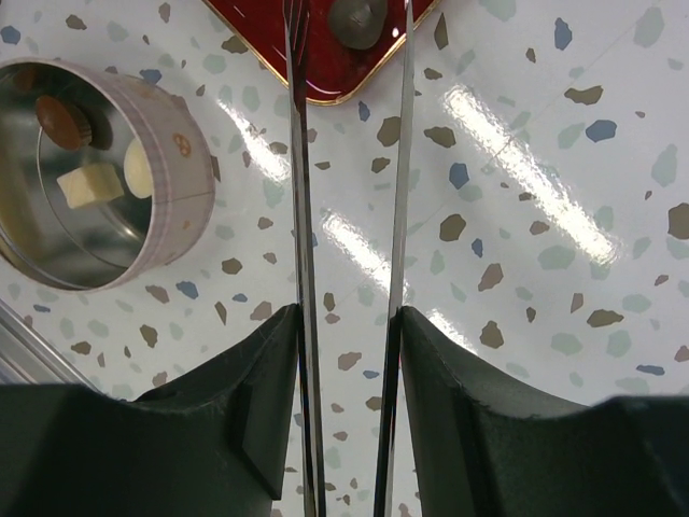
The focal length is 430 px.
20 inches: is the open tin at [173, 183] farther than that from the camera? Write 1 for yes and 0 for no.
0
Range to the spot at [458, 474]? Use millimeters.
70 millimeters.
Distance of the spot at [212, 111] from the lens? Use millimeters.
278 millimeters.
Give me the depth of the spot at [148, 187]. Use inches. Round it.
11 inches.
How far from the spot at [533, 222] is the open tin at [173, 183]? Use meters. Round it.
0.21 meters.
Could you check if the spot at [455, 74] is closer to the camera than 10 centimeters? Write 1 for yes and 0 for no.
0
